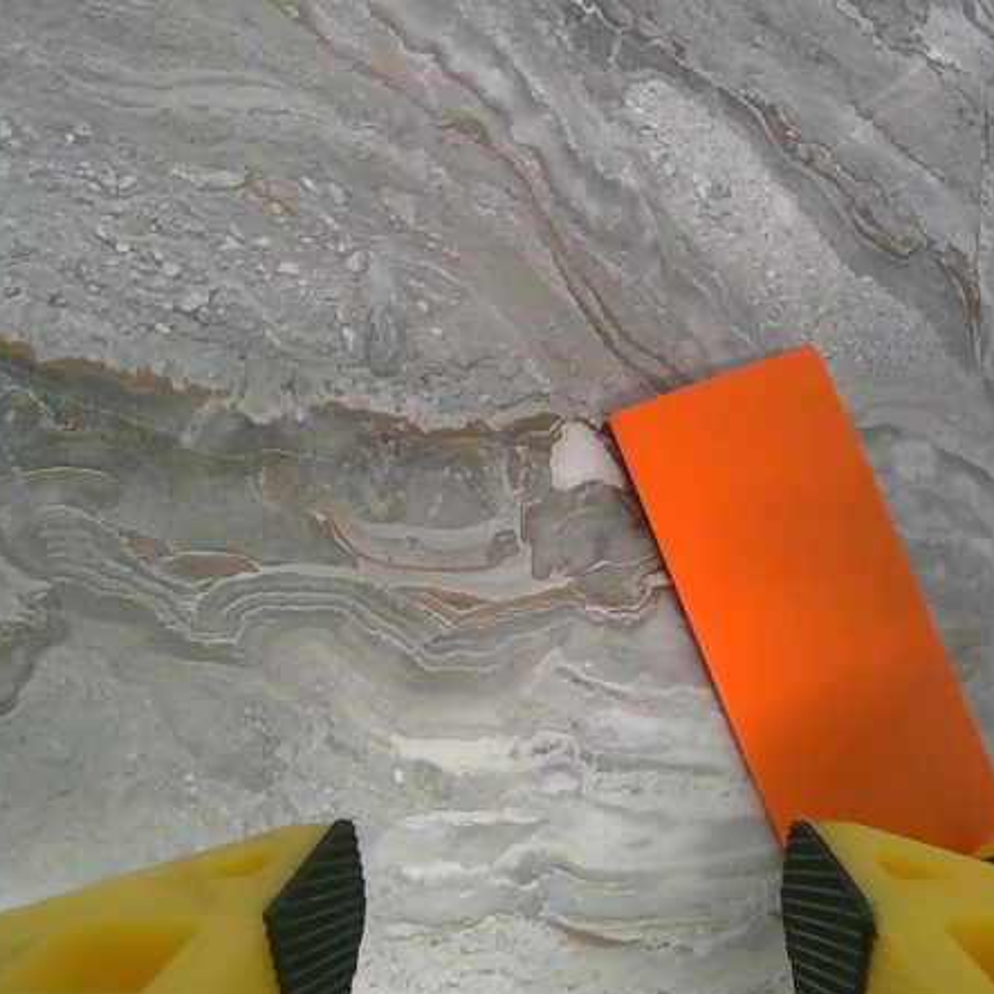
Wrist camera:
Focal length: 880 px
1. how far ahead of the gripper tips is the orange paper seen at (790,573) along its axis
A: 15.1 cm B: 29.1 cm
A
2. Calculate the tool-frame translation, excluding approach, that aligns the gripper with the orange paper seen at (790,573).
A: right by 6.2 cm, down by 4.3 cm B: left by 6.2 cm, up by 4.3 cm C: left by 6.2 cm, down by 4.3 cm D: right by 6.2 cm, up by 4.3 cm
A
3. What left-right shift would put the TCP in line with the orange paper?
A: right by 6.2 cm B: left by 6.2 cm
A
